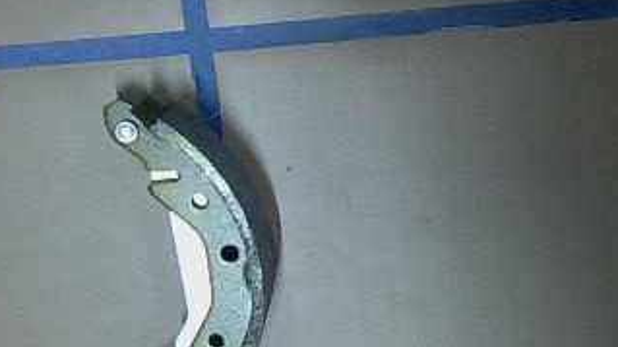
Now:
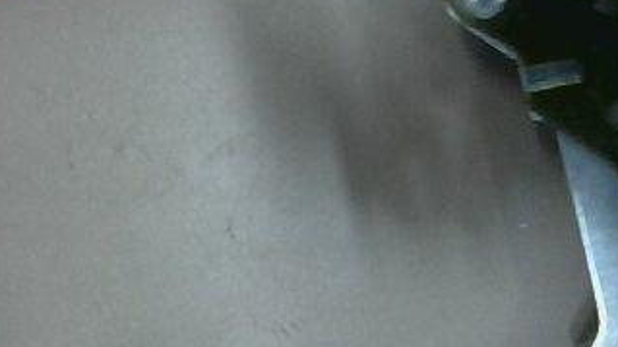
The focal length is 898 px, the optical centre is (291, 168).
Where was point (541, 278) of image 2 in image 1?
[167, 284]
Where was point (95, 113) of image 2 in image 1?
out of view
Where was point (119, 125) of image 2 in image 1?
out of view
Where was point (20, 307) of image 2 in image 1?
out of view
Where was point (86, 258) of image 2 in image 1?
out of view
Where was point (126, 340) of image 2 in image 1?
out of view
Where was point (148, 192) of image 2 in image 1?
out of view
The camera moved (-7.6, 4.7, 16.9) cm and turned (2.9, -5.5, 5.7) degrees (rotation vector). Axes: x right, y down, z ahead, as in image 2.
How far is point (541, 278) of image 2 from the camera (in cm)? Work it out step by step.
Match in image 1: (167, 284)
Lens distortion: small
Without the rotation = (167, 284) rotated by (-2.9, 5.5, -5.7) degrees = (268, 337)
Disparity in x = 268 − 541 = -273 px
Pixels from centre = 268 − 291 = -23 px
Depth = (focal length × move right − pixels from centre × move ahead) / disparity = (898 × (-7.6) − (-23) × 16.9) / (-273) = (-6824.8 − (-388.7)) / (-273) = -6436.1 / (-273) = 23.6 cm
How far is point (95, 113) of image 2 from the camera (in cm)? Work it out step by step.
Match in image 1: out of view, so can't triangulate
Estimated depth ≈ 24.1 cm
